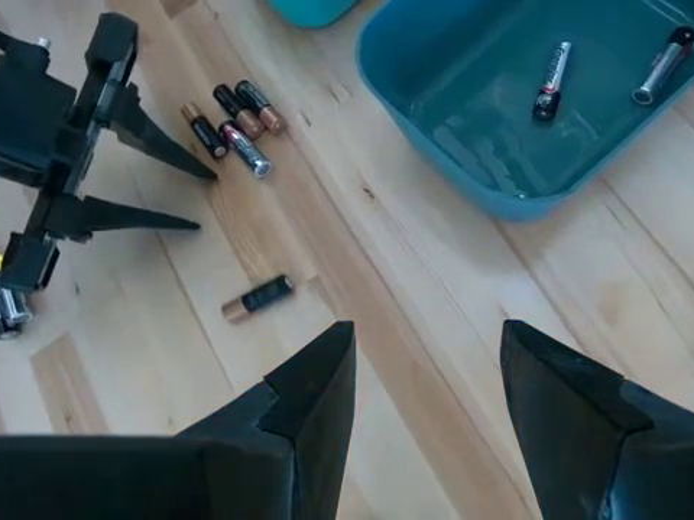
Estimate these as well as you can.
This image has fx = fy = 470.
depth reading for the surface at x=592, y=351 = 26.0 centimeters
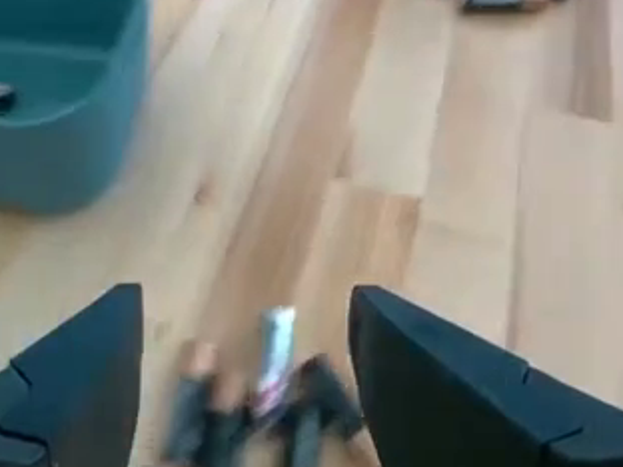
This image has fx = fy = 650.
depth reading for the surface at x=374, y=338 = 9.8 centimeters
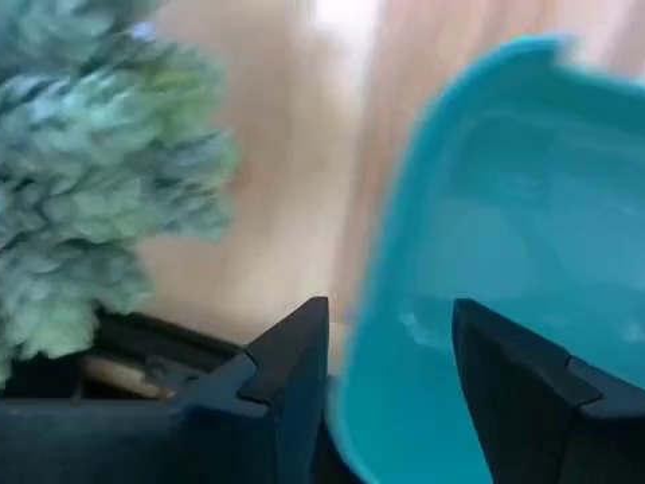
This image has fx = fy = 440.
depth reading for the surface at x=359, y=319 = 21.4 centimeters
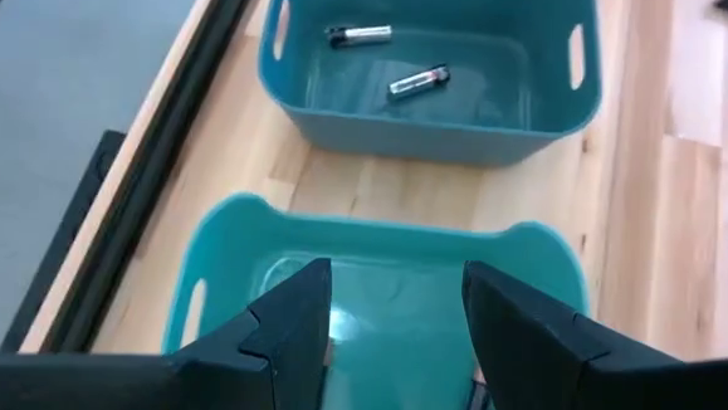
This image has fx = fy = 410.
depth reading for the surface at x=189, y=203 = 30.1 centimeters
